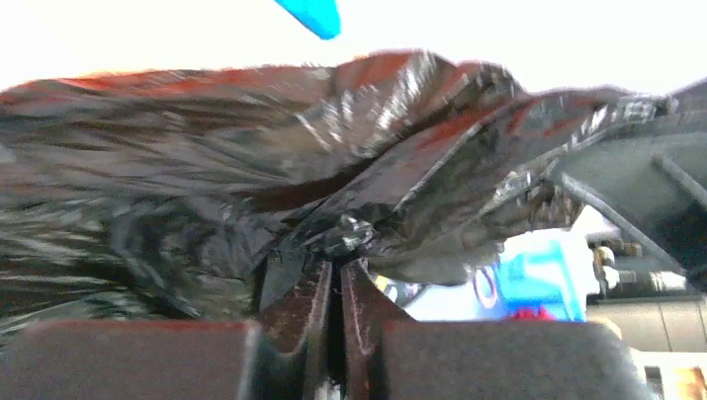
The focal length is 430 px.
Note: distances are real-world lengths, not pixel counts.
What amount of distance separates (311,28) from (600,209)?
43.9 centimetres

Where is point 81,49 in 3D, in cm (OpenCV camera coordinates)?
(-18.7, -10.3, 28.5)

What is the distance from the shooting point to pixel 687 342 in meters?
3.458

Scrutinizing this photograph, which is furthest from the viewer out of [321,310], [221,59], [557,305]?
[557,305]

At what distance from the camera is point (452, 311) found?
0.647m

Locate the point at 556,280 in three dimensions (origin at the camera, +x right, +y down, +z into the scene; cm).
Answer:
(39.8, 15.7, 83.8)

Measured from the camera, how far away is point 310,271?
124 millimetres

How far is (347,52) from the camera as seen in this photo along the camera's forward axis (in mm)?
571

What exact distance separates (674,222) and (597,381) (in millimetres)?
150

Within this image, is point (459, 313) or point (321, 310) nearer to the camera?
point (321, 310)

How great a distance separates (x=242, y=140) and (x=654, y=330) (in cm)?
454.5

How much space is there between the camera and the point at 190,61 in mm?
358

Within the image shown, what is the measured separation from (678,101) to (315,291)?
0.393 feet

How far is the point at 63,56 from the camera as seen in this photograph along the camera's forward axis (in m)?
0.275

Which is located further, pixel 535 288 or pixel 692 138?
pixel 535 288

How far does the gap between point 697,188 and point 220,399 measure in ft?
0.528

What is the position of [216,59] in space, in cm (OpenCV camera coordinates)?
(-12.5, -12.7, 38.1)

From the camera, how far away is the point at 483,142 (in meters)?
0.135

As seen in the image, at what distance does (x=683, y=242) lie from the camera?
0.150 m

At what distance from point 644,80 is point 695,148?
56.8cm

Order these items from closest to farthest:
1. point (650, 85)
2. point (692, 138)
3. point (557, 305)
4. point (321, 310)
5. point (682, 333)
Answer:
1. point (321, 310)
2. point (692, 138)
3. point (650, 85)
4. point (557, 305)
5. point (682, 333)

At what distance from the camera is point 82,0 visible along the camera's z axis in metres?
0.292

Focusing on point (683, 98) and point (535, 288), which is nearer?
point (683, 98)
